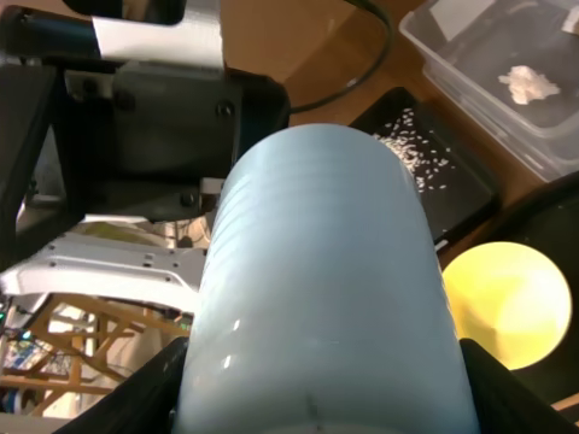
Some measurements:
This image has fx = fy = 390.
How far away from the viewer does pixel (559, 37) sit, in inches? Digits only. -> 18.7
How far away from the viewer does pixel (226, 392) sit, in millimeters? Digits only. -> 61
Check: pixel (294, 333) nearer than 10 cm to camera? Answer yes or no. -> Yes.
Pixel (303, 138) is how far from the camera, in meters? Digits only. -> 0.107
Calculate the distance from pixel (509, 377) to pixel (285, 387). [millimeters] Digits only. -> 44
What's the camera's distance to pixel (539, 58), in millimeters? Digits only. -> 482
